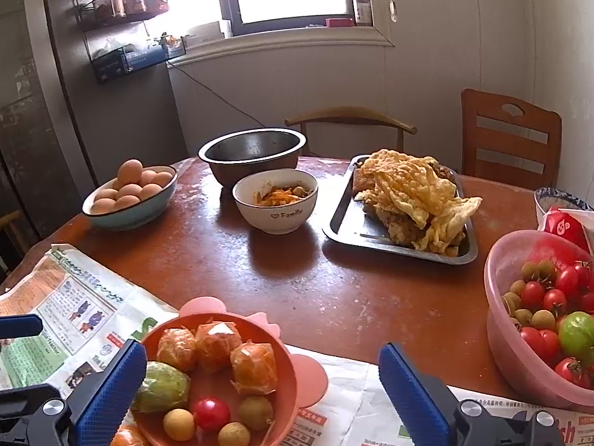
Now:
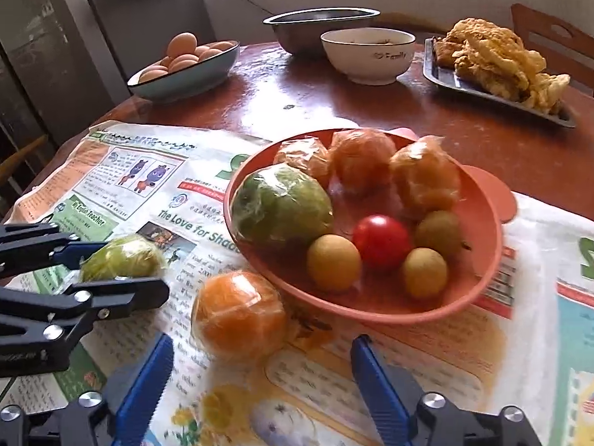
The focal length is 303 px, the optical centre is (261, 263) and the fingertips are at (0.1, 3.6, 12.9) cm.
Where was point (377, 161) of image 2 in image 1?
[222, 354]
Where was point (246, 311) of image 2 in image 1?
out of view
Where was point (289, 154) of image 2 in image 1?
[165, 343]
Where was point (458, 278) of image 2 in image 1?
[260, 442]
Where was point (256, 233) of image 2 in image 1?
[132, 407]
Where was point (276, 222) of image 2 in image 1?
[141, 404]
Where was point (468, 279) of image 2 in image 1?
[264, 444]
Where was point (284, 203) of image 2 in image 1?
[145, 395]
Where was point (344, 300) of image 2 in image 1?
out of view
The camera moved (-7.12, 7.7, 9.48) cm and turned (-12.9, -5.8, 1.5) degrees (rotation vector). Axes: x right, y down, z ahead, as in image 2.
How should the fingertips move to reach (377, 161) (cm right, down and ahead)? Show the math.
In image 1: (222, 354)
Lens distortion: too large to triangulate
Estimated depth ≈ 15.7 cm
Right of the camera ≈ 6.6 cm
Down from the camera ≈ -5.8 cm
Offset = (right, down, depth) − fingertips = (6.6, -5.8, 15.7) − (0.1, 3.6, 12.9) = (6.5, -9.4, 2.8) cm
If I closed now, would that point be between the fingertips? no
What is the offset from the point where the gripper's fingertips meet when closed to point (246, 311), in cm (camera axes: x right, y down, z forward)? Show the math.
In image 1: out of view, so can't triangulate
Estimated depth ≈ 11.0 cm
Right of the camera = (x − centre x) × depth / focal length = (246 − 261) × 11.0 / 303 = -0.5 cm
Down from the camera = (y − centre y) × depth / focal length = (311 − 263) × 11.0 / 303 = 1.7 cm
Offset = (right, down, depth) − fingertips = (-0.5, 1.7, 11.0) − (0.1, 3.6, 12.9) = (-0.6, -1.9, -1.9) cm
If I closed now, would that point be between the fingertips? no
